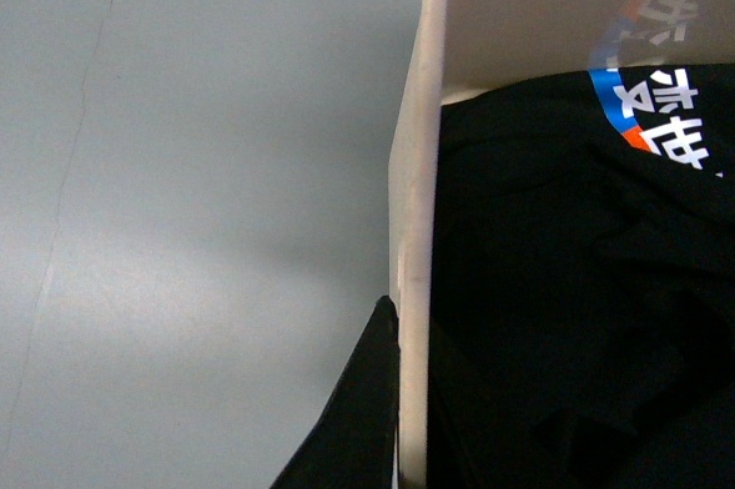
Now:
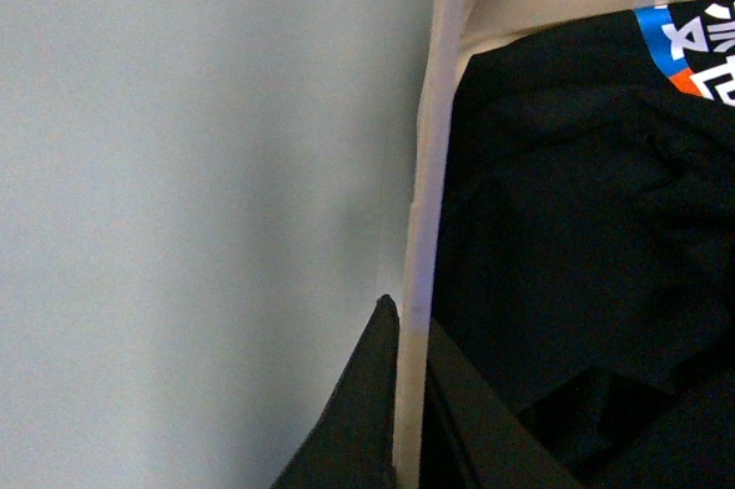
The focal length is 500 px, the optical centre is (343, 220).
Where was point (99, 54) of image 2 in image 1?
[109, 162]
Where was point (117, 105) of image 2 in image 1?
[120, 208]
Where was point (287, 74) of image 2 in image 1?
[277, 195]
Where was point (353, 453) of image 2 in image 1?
on the gripper
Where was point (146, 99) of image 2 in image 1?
[148, 205]
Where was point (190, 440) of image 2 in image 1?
out of view
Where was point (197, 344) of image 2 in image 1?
[168, 438]
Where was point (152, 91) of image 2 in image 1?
[154, 199]
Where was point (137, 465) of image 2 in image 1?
out of view
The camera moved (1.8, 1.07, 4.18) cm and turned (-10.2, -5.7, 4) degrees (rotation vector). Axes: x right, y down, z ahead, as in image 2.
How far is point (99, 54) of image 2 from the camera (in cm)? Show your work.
In image 1: (109, 162)
Lens distortion: small
Without the rotation = (109, 162) rotated by (10.2, 5.7, -4) degrees = (154, 88)
Parallax in x = 154 − 99 = 55 px
Pixels from centre = 154 − 343 = -189 px
Depth = (focal length × move right − pixels from centre × move ahead) ÷ parallax = (500 × 1.8 − (-189) × 4.18) ÷ 55 = (900 − (-790.02)) ÷ 55 = 1690.02 ÷ 55 = 30.7 cm
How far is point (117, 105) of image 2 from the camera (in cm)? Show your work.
In image 1: (120, 208)
Lens distortion: small
Without the rotation = (120, 208) rotated by (10.2, 5.7, -4) degrees = (171, 134)
Parallax in x = 171 − 117 = 54 px
Pixels from centre = 171 − 343 = -172 px
Depth = (focal length × move right − pixels from centre × move ahead) ÷ parallax = (500 × 1.8 − (-172) × 4.18) ÷ 54 = (900 − (-718.96)) ÷ 54 = 1618.96 ÷ 54 = 30.0 cm
